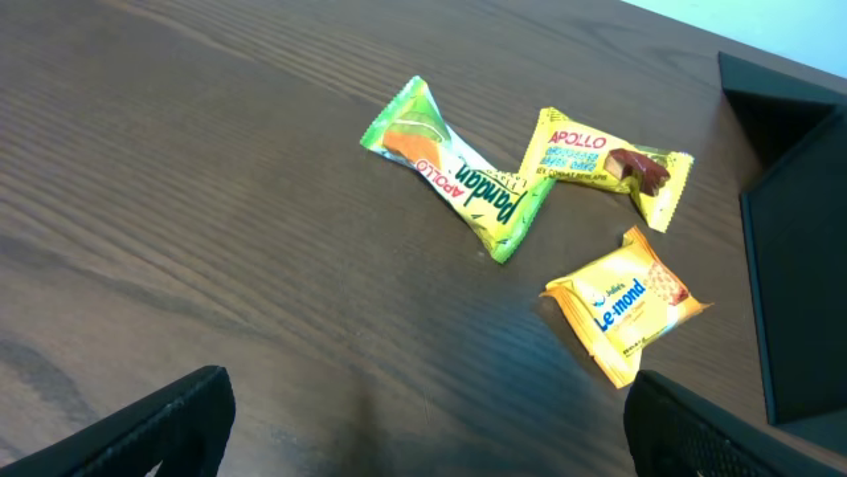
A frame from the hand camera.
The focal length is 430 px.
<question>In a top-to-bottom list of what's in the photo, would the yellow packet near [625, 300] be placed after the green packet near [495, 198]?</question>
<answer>yes</answer>
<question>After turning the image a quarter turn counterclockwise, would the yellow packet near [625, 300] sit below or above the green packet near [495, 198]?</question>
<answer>above</answer>
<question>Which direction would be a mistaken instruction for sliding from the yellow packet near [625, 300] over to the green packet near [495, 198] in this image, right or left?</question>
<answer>right</answer>
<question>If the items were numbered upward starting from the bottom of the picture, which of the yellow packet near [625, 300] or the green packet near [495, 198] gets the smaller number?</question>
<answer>the yellow packet</answer>
